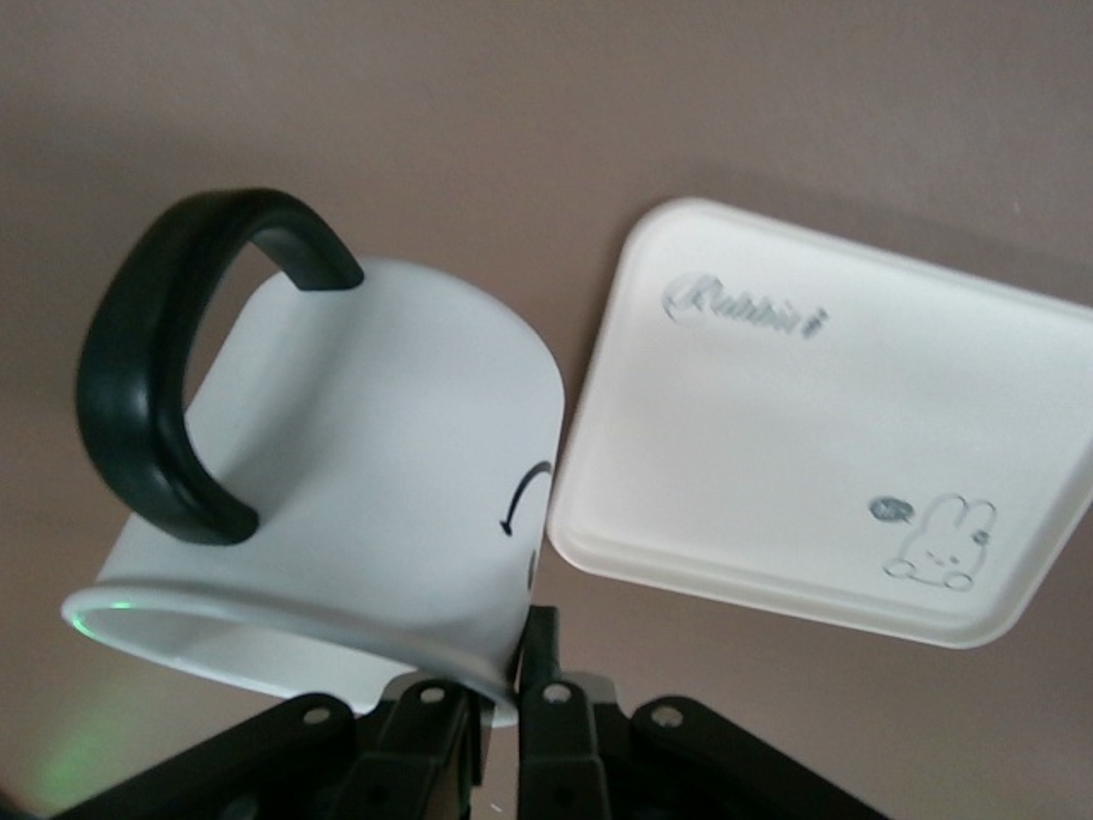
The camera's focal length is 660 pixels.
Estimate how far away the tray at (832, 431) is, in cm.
39.6
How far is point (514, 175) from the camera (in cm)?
32.8
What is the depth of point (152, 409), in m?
0.089
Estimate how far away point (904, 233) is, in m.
0.339
